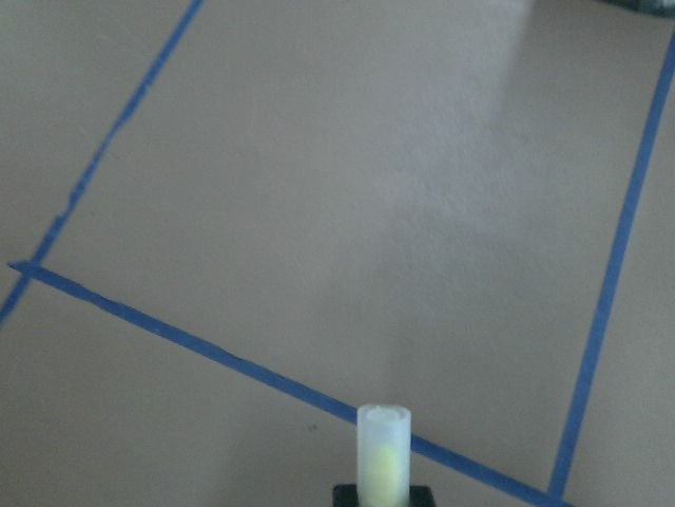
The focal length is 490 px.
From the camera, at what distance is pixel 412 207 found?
1.209 feet

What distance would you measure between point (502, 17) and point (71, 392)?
448mm

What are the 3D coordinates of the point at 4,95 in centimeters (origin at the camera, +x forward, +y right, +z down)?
(41.1, -28.3, -13.2)

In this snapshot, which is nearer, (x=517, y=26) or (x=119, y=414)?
(x=119, y=414)

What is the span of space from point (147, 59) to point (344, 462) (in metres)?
0.36

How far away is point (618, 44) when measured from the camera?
1.331 ft

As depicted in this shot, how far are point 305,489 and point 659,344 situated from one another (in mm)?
259

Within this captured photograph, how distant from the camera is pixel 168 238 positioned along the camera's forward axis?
36.8 centimetres

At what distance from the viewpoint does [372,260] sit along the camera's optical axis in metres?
0.36

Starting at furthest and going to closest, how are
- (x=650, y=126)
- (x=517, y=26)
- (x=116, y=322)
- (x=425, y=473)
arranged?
(x=517, y=26) → (x=650, y=126) → (x=116, y=322) → (x=425, y=473)

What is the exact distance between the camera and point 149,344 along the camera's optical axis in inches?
13.55

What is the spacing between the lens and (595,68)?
1.311 feet

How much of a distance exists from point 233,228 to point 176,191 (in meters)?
0.06

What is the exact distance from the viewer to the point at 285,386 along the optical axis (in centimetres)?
33.3

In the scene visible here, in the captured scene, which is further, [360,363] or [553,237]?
[553,237]

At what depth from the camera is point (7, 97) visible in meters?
0.41

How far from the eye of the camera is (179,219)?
0.37 meters

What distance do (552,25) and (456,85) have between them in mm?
102

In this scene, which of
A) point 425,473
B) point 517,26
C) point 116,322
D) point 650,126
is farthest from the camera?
point 517,26

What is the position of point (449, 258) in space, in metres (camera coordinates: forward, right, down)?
(0.356, 0.081, 0.005)

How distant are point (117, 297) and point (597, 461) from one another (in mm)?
346

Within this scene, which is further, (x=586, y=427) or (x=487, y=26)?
(x=487, y=26)

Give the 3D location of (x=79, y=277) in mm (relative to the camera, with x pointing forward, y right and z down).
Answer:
(361, -192, 19)
